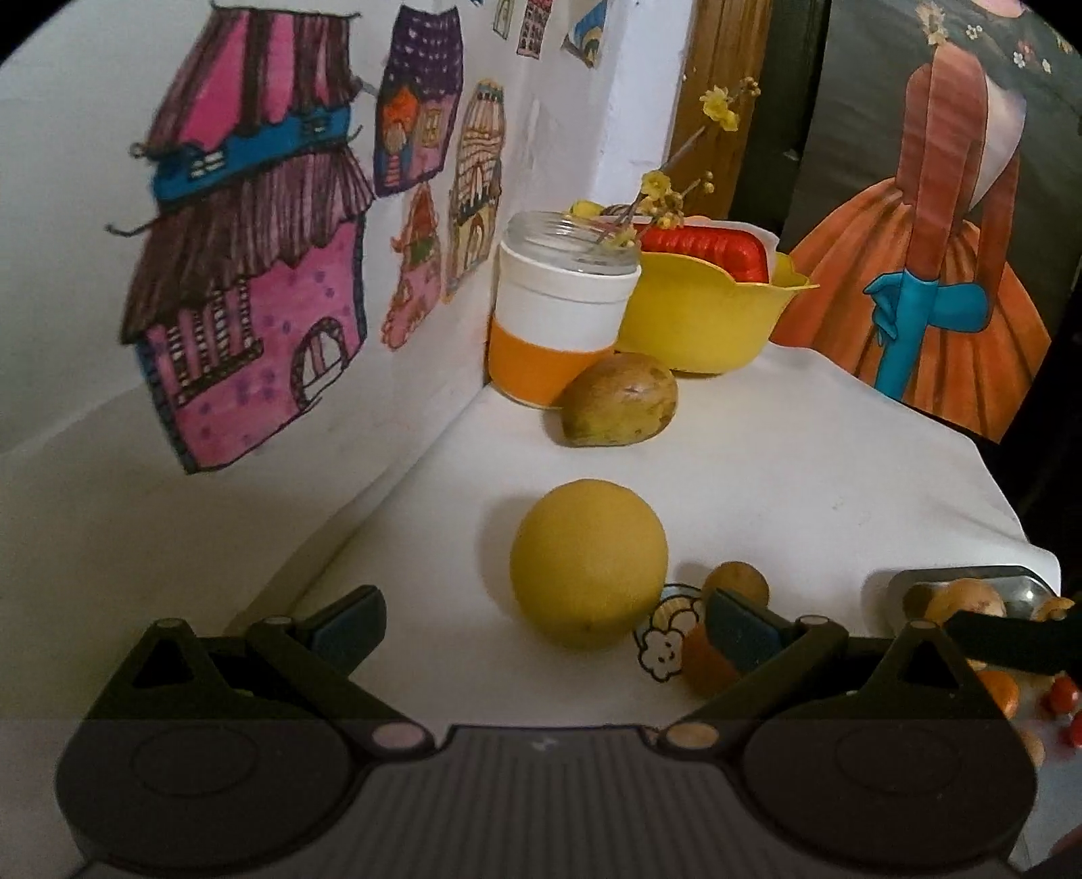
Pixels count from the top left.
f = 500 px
1. What's the distance from my viewpoint to the yellow bowl at [704, 318] (m)?
0.319 m
2. Please report the distance between the lens and the yellow round fruit at [589, 562]. Report lengths in m.
0.154 m
3. Determine whether the brownish-green fruit at [619, 399] is wider than 0.04 m.
Yes
4. As seen in the photo, which lies farther from the camera: the white tablecloth at [778, 460] or the brownish-green fruit at [619, 399]?
The white tablecloth
